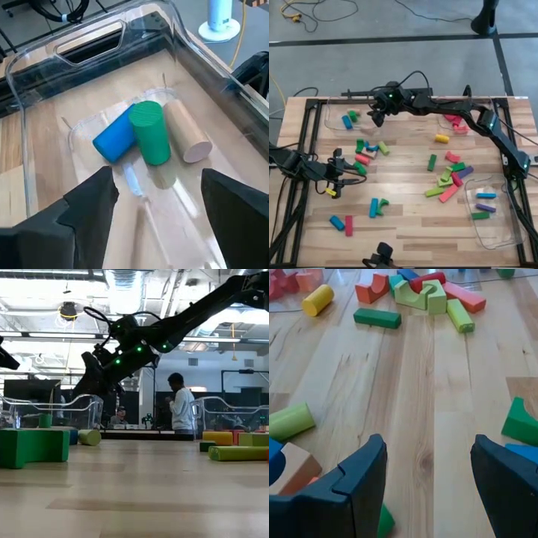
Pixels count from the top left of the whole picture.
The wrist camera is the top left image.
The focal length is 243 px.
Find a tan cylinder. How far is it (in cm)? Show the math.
Location: (185, 134)
Edges: (165, 104), (203, 158)
Size in pixels = sqrt((203 - 165)^2 + (158 - 104)^2) = 66 px
Real size ≈ 6.6 cm
Depth = focal length * real size / size in pixels = 243 * 6.6 / 66 = 24.3 cm
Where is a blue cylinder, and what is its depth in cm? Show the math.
Location: (116, 138)
Edges: (111, 122), (133, 146)
Size in pixels = sqrt((133 - 111)^2 + (146 - 122)^2) = 33 px
Real size ≈ 3.4 cm
Depth = focal length * real size / size in pixels = 243 * 3.4 / 33 = 25.0 cm
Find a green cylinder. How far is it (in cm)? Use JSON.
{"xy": [152, 133], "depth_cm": 20.5}
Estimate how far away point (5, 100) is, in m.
0.353
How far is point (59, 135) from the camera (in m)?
0.310
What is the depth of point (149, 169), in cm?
24.6
